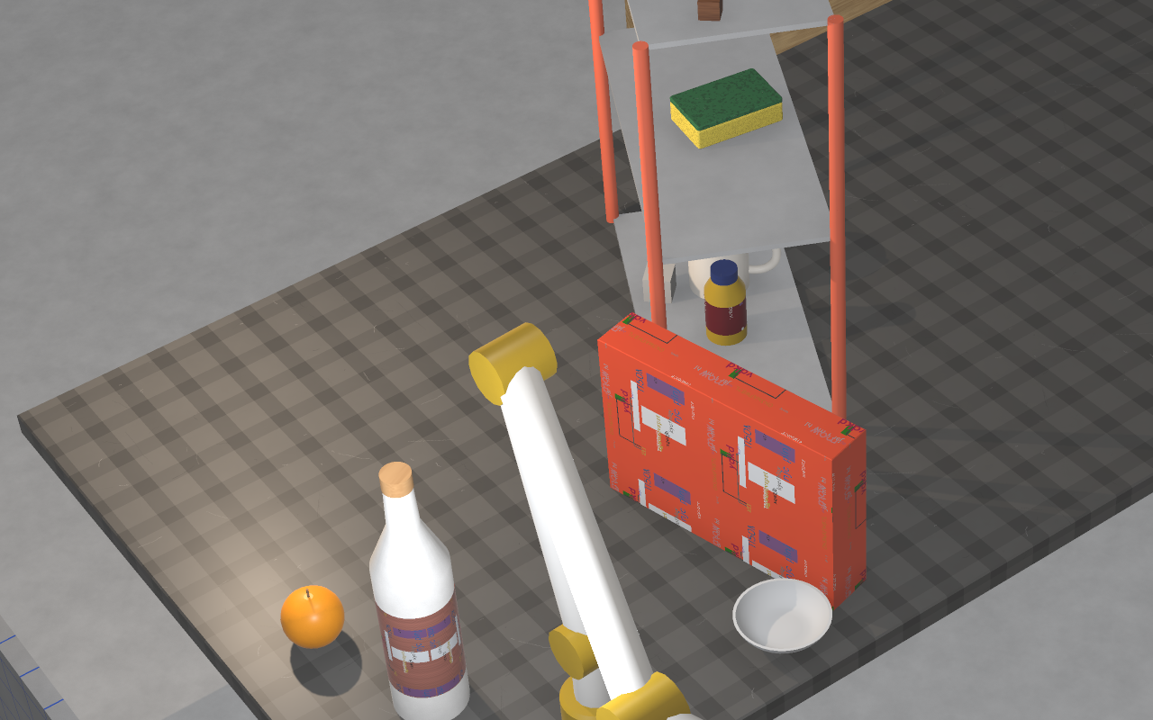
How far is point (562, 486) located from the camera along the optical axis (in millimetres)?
2249

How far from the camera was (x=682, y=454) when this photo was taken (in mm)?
2660

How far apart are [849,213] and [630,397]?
554 millimetres

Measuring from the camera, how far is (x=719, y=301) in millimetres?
2893

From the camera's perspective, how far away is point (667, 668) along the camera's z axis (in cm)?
258.9

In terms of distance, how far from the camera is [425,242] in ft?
10.244

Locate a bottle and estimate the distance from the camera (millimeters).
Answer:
[725,304], 2895 millimeters

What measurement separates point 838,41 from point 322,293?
81.8cm

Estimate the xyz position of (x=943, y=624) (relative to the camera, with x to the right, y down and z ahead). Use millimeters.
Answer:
(533, 384, 3844)

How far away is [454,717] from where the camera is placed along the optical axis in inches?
100.79

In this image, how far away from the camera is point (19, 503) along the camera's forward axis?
4.179 meters

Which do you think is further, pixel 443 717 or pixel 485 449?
pixel 485 449

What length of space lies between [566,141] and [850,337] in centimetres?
192.2

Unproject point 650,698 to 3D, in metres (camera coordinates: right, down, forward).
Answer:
(0.060, 0.275, 2.144)

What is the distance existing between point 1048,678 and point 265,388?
53.63 inches

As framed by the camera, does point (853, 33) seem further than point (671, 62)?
Yes

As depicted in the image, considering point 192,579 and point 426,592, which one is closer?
point 426,592

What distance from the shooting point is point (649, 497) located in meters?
2.744
